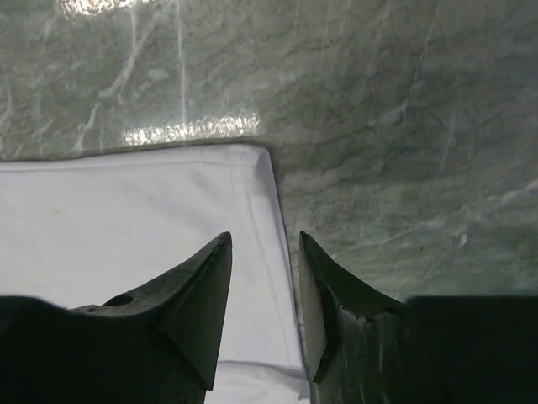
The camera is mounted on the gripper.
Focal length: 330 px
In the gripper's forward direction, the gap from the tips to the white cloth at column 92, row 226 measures 3.9 cm.
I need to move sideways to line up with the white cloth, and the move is 11.2 cm left.
